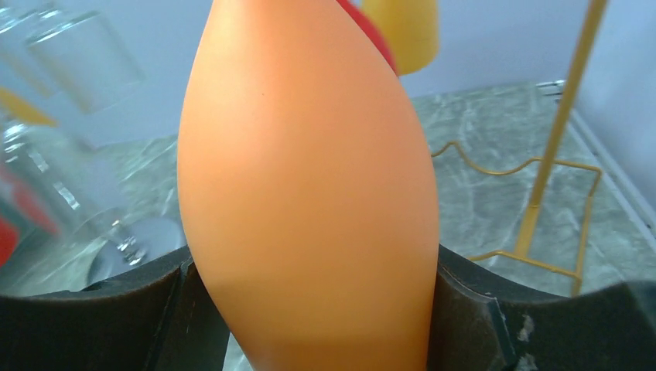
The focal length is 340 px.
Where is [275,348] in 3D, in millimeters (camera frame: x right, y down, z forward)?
(-13, 37, 76)

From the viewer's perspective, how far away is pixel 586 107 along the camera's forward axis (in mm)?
530

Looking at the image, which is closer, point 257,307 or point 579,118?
point 257,307

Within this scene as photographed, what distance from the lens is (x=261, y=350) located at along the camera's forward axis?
0.08m

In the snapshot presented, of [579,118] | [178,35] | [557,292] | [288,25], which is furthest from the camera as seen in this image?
[178,35]

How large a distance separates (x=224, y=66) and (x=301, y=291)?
1.87 inches

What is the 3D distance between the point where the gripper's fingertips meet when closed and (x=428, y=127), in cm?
45.4

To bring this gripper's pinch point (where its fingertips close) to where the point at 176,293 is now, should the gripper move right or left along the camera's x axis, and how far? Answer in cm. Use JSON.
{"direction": "left", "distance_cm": 3.3}

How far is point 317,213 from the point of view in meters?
0.06

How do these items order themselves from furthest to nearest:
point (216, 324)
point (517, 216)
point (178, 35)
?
point (178, 35), point (517, 216), point (216, 324)

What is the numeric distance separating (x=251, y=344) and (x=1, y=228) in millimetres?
340

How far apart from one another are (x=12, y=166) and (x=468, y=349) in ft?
1.06

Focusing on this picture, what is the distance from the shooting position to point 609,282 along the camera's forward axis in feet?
1.10

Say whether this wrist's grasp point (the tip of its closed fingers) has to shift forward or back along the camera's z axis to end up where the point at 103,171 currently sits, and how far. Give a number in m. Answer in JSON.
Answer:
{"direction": "forward", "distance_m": 0.146}

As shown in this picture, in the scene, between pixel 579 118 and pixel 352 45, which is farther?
pixel 579 118

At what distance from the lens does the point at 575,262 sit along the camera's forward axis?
0.35 m

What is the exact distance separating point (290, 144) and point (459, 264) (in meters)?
0.06

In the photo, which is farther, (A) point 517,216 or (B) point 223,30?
(A) point 517,216

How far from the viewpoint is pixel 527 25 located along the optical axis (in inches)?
20.70

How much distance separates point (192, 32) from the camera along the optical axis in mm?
565

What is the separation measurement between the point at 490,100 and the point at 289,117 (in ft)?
1.95

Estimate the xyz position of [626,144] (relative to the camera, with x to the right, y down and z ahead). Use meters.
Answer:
(0.397, -0.054, 0.450)

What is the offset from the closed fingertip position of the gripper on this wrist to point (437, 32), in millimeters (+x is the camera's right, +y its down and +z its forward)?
(112, -174, 193)

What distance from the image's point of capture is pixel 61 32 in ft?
0.92

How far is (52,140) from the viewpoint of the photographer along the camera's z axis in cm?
26.2

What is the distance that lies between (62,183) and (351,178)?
0.985ft

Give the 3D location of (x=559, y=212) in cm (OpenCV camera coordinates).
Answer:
(27.1, 3.4, 40.0)
